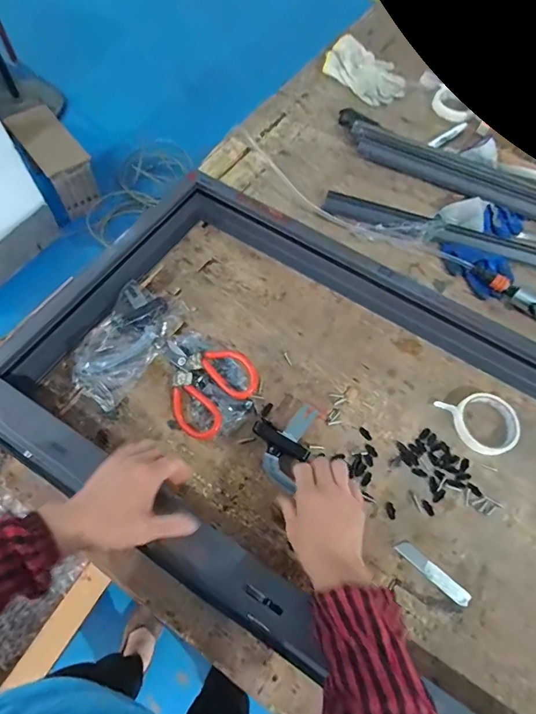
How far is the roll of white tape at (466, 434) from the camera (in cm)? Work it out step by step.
Edge pixels: (434, 406), (512, 407)
Real size ≈ 11.7 cm
Apparent size = √((512 - 434)² + (407 - 406)²) = 78 px
Focal length ≈ 410 px
Depth = focal length · real size / apparent size = 410 · 11.7 / 78 = 61.5 cm
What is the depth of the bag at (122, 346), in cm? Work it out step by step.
Edge pixels: (162, 295), (83, 395)
Real size ≈ 19.8 cm
Apparent size = √((162 - 83)² + (395 - 295)²) = 127 px
Depth = focal length · real size / apparent size = 410 · 19.8 / 127 = 63.9 cm
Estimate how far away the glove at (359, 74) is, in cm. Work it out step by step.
Edge pixels: (332, 47), (402, 97)
Real size ≈ 20.7 cm
Apparent size = √((402 - 332)² + (97 - 47)²) = 86 px
Depth = focal length · real size / apparent size = 410 · 20.7 / 86 = 98.7 cm
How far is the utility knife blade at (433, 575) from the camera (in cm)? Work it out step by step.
Edge pixels: (397, 544), (468, 605)
Real size ≈ 12.2 cm
Apparent size = √((468 - 397)² + (605 - 544)²) = 94 px
Depth = focal length · real size / apparent size = 410 · 12.2 / 94 = 53.2 cm
